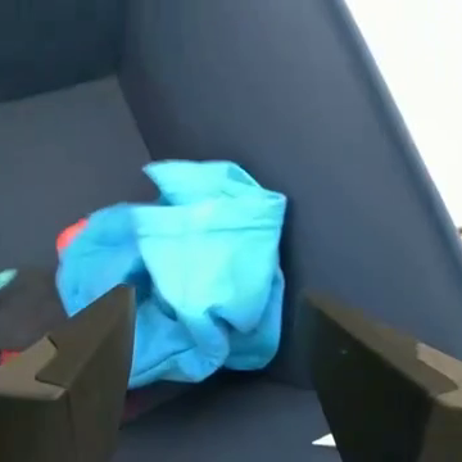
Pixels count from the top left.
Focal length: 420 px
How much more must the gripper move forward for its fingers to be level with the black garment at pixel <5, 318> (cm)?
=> 19
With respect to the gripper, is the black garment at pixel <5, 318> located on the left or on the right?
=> left
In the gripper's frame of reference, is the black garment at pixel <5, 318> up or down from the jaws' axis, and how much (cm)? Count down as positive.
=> 12
